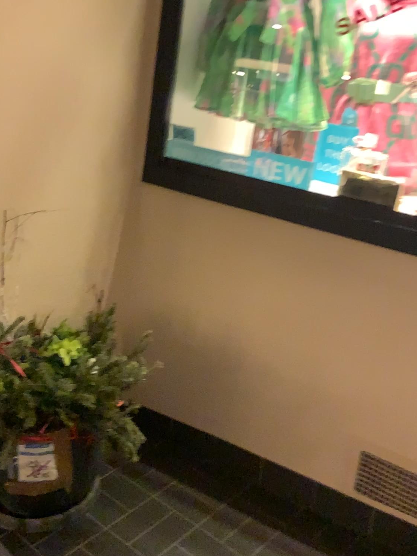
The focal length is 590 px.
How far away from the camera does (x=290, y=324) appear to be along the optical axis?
6.40 feet

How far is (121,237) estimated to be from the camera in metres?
2.25

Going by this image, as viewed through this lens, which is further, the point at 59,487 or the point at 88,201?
the point at 88,201

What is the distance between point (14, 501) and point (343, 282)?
1.21 meters

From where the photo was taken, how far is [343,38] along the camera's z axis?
1.98 m

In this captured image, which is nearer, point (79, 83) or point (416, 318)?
point (416, 318)

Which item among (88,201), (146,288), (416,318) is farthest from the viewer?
(146,288)

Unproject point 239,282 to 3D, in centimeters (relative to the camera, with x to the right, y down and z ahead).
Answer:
(11, 2, 204)

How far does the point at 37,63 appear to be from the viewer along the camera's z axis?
1749mm

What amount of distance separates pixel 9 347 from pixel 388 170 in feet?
4.68

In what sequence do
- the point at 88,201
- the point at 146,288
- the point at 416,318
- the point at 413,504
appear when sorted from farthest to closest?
the point at 146,288, the point at 88,201, the point at 413,504, the point at 416,318

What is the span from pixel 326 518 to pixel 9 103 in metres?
1.62

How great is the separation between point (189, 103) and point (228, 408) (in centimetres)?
113

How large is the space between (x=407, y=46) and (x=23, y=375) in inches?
67.3

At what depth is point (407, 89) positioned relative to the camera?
2.09 meters

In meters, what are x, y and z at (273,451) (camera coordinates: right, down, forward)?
(0.23, 0.60, 2.09)

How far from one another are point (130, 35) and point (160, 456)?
150 cm

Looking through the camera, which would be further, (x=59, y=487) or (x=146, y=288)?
(x=146, y=288)

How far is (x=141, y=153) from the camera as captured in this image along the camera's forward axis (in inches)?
85.2

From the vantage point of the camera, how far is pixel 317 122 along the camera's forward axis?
6.67 feet

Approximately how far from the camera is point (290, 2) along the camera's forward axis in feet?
6.14

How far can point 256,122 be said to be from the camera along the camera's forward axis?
79.0 inches

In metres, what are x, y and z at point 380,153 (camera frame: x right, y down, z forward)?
(0.62, -0.45, 2.11)
